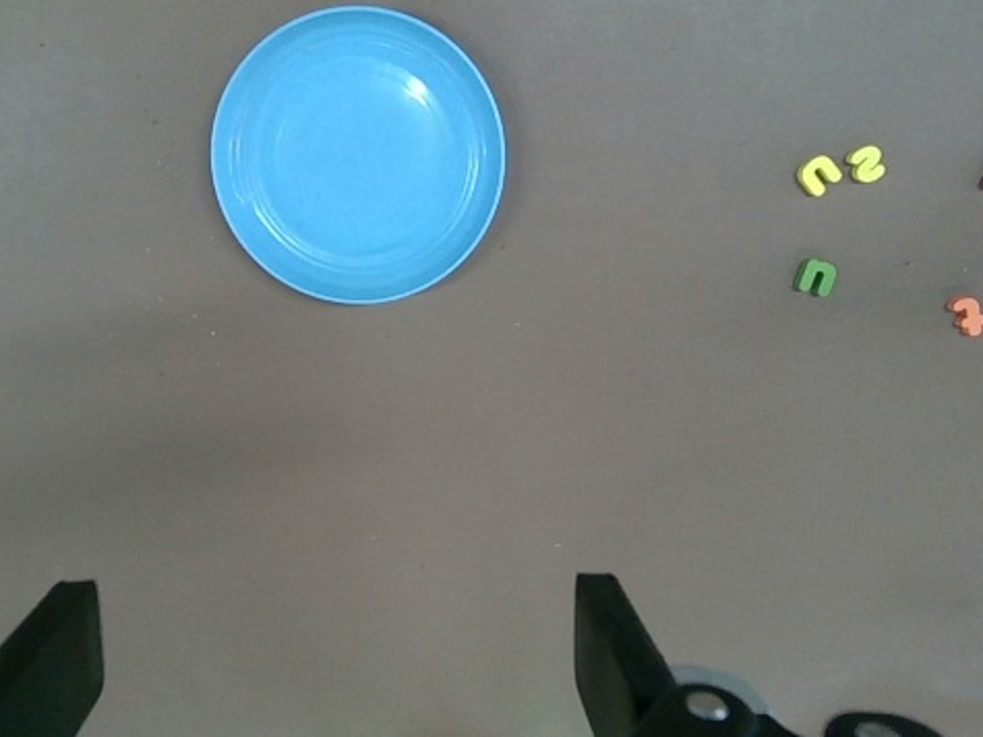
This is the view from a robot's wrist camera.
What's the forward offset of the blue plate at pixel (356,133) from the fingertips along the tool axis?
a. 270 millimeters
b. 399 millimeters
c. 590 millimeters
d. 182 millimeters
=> b. 399 millimeters
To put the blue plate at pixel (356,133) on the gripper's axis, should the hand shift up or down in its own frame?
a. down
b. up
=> b. up
